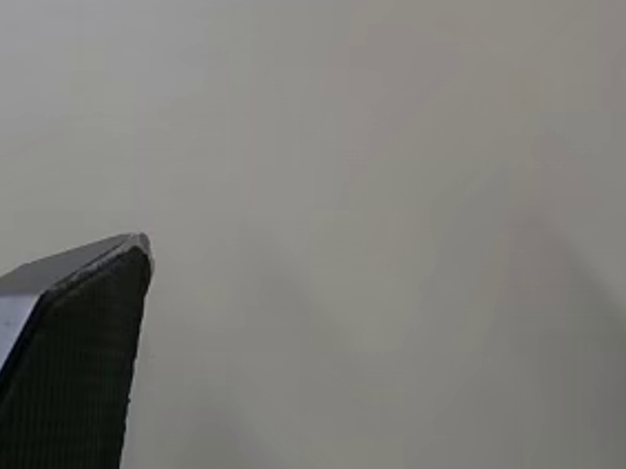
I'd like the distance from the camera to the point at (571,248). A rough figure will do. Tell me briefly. The point at (571,248) sits 14 cm from the camera.
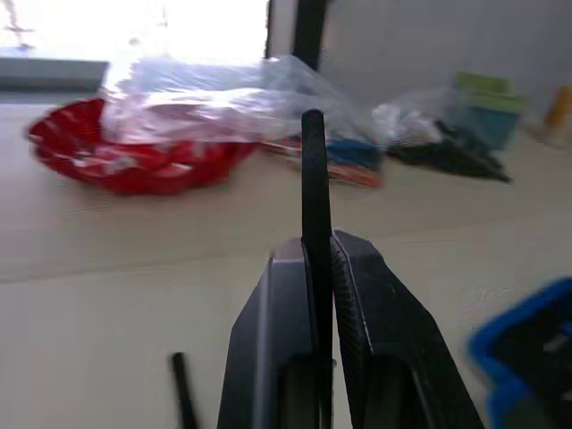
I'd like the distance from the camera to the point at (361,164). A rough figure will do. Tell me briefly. The point at (361,164) sits 40 cm from the camera.
